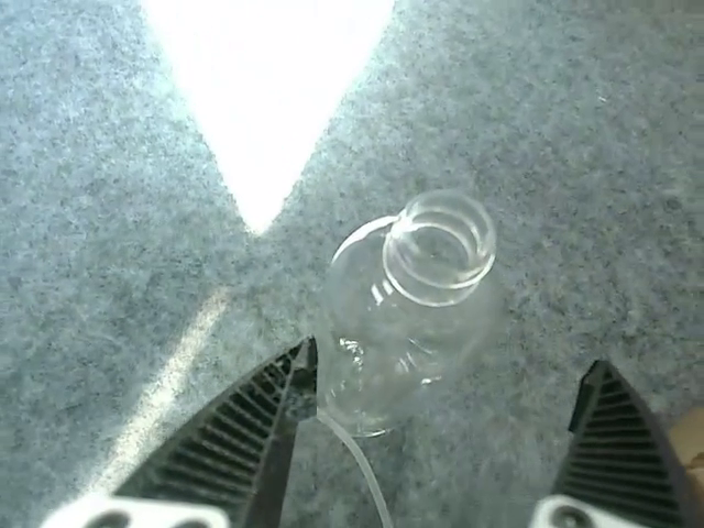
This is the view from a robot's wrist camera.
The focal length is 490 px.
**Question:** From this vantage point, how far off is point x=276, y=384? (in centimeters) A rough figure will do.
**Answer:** Approx. 11 centimeters.

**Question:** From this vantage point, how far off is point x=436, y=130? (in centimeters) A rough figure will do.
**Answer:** Approx. 25 centimeters.

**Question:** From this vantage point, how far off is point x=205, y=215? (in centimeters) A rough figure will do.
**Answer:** Approx. 22 centimeters.

